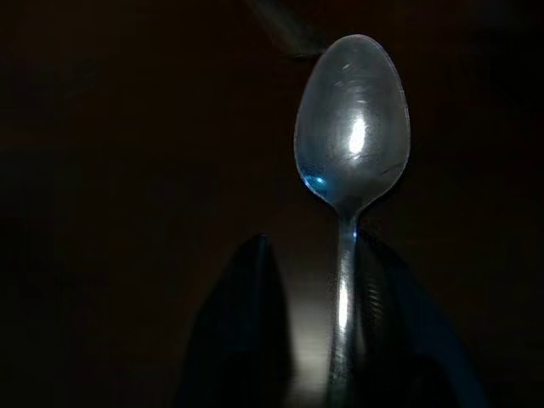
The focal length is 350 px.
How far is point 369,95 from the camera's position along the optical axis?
0.12 metres

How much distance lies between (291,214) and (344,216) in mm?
21

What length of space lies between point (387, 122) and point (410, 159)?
22mm

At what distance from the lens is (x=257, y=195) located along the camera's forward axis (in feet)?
0.41

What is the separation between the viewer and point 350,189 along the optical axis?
10.9cm

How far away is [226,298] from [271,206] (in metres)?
0.05

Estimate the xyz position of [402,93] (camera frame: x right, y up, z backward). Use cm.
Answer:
(4.4, 3.6, -11.7)

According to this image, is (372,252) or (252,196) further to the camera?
(252,196)

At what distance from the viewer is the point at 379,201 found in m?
0.12

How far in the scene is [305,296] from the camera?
10.5cm

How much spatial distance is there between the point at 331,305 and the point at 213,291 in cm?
4.0

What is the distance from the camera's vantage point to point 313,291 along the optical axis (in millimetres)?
105

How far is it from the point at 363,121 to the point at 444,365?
7.4 cm

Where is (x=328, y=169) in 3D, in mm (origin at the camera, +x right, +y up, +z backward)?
(18, 9, -112)

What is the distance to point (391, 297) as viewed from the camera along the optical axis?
0.249ft

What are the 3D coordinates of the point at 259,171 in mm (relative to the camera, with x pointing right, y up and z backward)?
(-5, 10, -129)

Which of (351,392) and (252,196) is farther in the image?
(252,196)

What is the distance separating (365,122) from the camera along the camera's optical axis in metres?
0.11

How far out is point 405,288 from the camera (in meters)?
0.08

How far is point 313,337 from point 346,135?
6.3 centimetres
